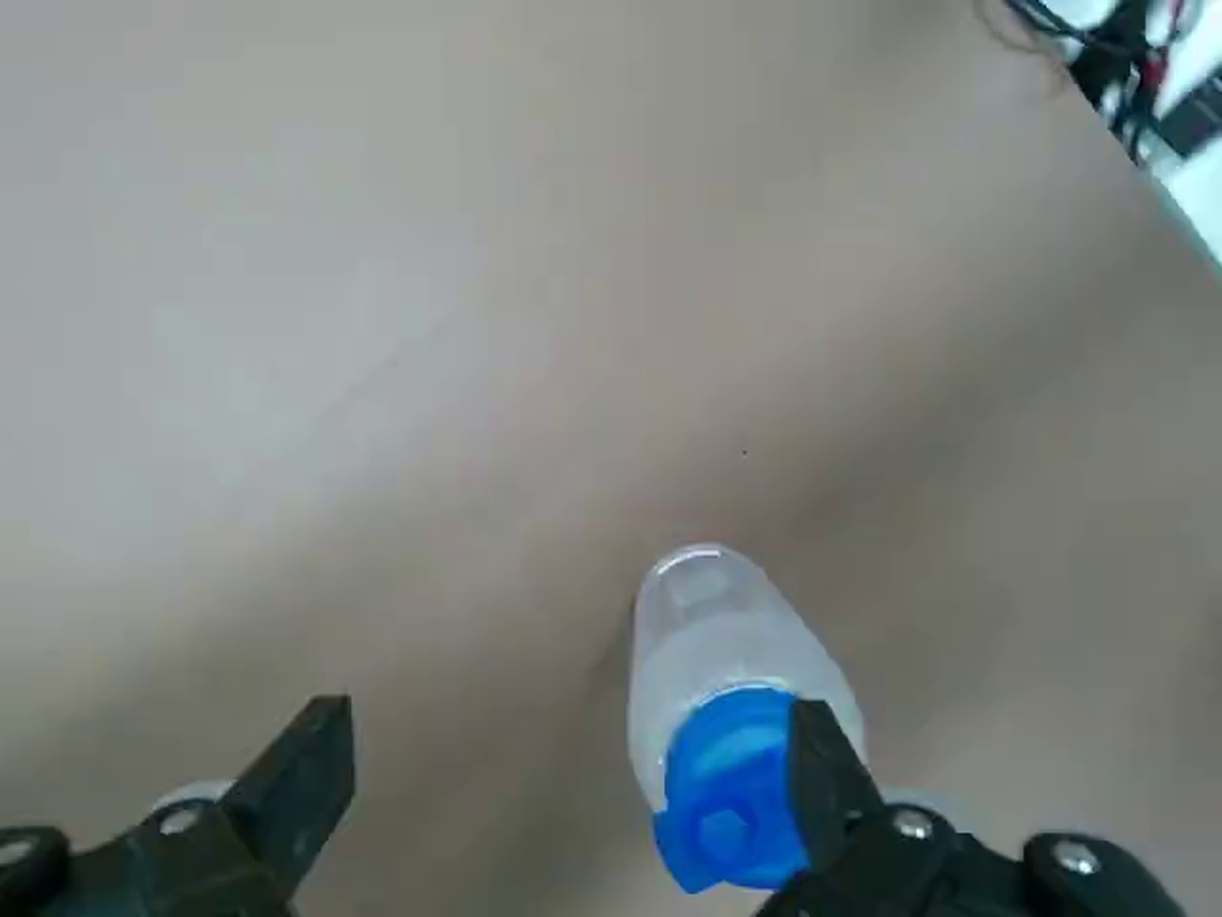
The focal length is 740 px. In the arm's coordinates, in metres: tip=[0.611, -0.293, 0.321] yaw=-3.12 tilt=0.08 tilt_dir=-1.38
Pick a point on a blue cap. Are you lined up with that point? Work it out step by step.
Blue cap: pixel (728, 830)
Going straight down, the gripper lands at: (617, 525)
Offset right in the picture ≈ 0.042 m
Offset up in the picture ≈ -0.065 m
Picture right, in the arm's axes = (cos(yaw), sin(yaw)) = (cos(-3.12), sin(-3.12)) = (-1.000, -0.022)
Picture up, in the arm's axes = (-sin(yaw), cos(yaw)) = (0.022, -1.000)
Move = offset right × picture right + offset up × picture up = 0.042 × (-1.000, -0.022) + (-0.065) × (0.022, -1.000) = (-0.043, 0.064) m
Target = tip + move = (0.611, -0.293) + (-0.043, 0.064) = (0.568, -0.229) m
Distance to move = √((-0.043)² + 0.064²) = 0.077 m
Lined up (within 0.02 m)? 0.077 ≥ 0.02, so no
